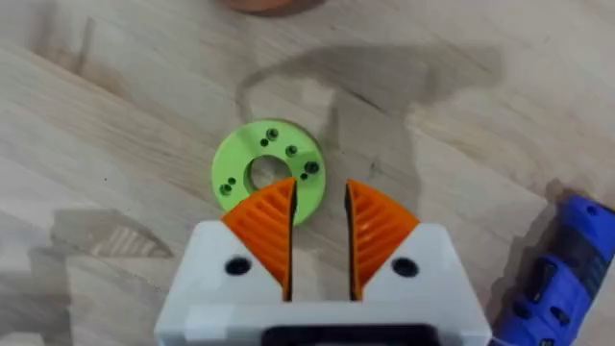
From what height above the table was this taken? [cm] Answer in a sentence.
The camera is at 28.2 centimetres.

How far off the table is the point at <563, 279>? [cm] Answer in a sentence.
Its height is 3.4 centimetres.

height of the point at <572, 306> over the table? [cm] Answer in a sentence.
Its height is 3.9 centimetres.

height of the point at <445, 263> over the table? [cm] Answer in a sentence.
It's 19.6 centimetres up.

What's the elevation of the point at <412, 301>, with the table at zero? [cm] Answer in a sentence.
It's 20.9 centimetres up.

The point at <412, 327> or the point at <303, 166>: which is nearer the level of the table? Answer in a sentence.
It's the point at <303, 166>.

